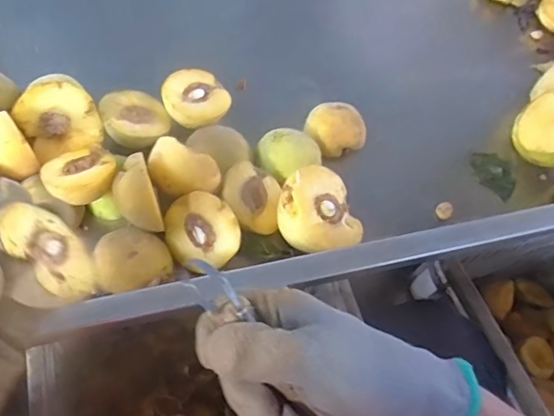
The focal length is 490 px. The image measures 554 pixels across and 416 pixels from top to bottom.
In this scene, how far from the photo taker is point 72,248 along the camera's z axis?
0.851 feet

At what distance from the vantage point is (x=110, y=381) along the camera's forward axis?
2.186 feet

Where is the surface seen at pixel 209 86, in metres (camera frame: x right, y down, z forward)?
(-0.073, -0.119, 0.498)

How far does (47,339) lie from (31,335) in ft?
0.04

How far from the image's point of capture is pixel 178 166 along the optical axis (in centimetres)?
40.1

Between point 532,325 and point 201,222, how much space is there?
0.68m

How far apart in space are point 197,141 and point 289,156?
0.285 feet

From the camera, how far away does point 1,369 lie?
0.810 feet

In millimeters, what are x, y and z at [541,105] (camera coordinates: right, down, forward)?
(241, -93, 535)

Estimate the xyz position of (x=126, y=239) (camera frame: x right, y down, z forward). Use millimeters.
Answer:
(-124, 26, 376)

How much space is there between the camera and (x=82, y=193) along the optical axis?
0.37 meters

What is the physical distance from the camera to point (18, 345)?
10.24 inches

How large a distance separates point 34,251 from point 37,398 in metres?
0.29

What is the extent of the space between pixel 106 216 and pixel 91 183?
2.26 inches

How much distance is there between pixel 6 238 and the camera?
218 mm

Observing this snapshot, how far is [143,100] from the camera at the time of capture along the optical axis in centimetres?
47.5

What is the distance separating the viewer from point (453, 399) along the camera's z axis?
0.26 meters
